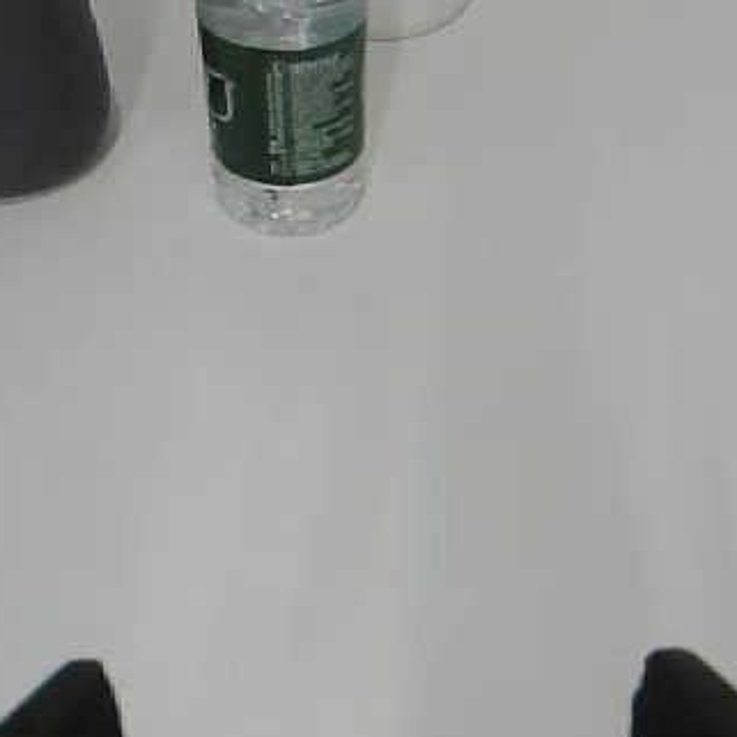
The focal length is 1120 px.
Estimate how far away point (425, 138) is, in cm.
44.8
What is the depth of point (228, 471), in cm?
34.7
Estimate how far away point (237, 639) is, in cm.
31.4
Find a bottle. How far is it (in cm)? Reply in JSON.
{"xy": [285, 58], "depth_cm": 35.7}
